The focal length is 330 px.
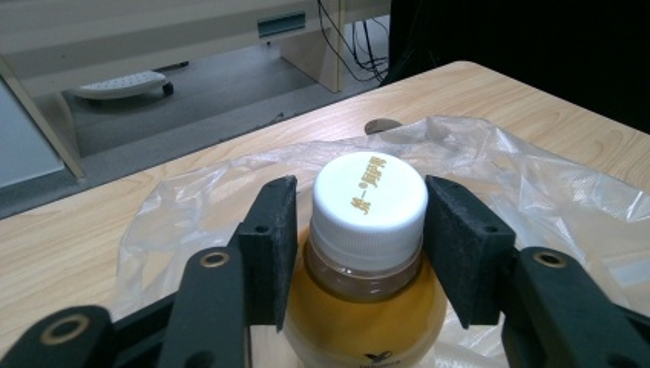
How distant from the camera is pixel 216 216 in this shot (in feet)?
0.684

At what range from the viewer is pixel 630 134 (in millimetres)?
390

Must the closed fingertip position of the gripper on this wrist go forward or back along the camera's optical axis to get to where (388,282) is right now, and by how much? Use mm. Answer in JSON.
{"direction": "back", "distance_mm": 36}

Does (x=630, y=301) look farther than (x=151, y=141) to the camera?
No

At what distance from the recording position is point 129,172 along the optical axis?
1.270 metres

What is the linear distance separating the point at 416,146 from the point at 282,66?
1826 mm

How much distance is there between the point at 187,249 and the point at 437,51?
147.3 centimetres

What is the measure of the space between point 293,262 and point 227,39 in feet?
4.429

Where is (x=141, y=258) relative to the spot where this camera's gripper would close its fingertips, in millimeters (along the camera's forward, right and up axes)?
(41, -95, -27)

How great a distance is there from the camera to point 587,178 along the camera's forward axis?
0.221m

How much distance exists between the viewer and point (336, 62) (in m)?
1.583

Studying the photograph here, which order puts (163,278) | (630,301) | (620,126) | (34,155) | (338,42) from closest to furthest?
(163,278), (630,301), (620,126), (34,155), (338,42)

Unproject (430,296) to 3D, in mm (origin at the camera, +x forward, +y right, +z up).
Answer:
(85, 27, -29)

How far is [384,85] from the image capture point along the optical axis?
144.4 centimetres

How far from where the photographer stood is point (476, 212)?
76mm

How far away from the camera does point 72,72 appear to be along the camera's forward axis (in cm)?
105.9

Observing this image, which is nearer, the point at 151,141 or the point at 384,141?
the point at 384,141

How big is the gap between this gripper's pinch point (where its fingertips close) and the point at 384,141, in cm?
14.3

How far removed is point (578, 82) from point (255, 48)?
1726mm

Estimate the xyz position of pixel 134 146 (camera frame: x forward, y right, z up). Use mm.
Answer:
(1385, -801, 159)

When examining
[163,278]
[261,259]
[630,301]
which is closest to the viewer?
[261,259]

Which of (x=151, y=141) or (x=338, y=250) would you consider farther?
(x=151, y=141)

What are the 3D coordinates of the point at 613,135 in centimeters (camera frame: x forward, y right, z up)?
(38.9, 34.0, 5.7)

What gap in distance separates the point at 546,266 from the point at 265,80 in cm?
187.3

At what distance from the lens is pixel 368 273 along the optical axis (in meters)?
0.075

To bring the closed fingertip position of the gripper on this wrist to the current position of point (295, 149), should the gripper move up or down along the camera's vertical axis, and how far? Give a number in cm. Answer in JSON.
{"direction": "up", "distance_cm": 3.1}

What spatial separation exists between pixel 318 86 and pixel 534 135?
4.782ft
